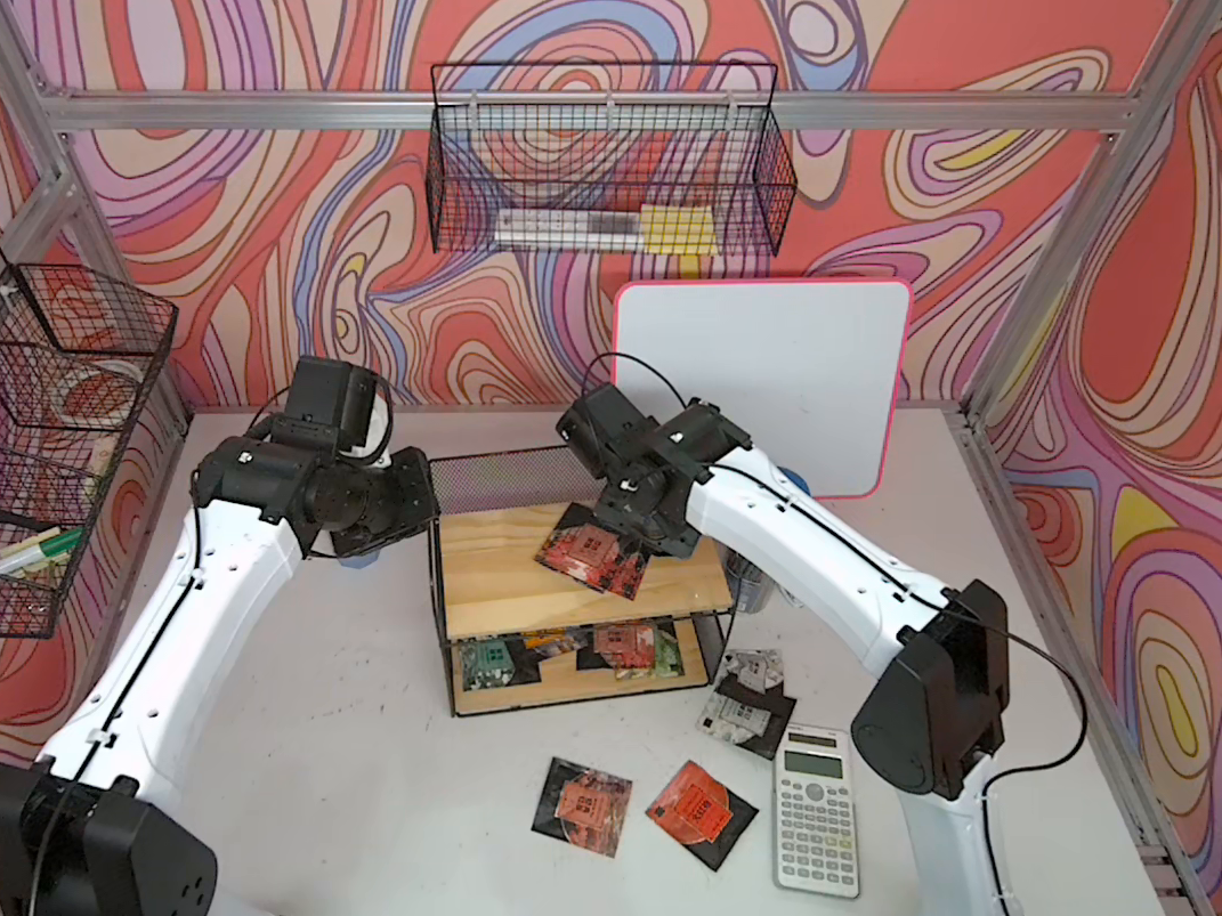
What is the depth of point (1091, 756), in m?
0.902
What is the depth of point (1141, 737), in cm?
94.1
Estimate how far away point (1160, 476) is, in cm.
89.8
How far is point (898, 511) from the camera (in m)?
1.114
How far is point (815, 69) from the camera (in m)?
0.906
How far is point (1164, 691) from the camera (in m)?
0.903
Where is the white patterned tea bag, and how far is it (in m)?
(749, 704), 0.922 m
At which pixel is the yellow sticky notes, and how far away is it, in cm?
(664, 221), 92.4 cm
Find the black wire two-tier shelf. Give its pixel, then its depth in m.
(519, 627), 0.803 m
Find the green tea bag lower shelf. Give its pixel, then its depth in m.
(487, 663), 0.946 m
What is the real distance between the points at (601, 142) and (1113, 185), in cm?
58.8
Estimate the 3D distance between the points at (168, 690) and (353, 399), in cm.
25.4
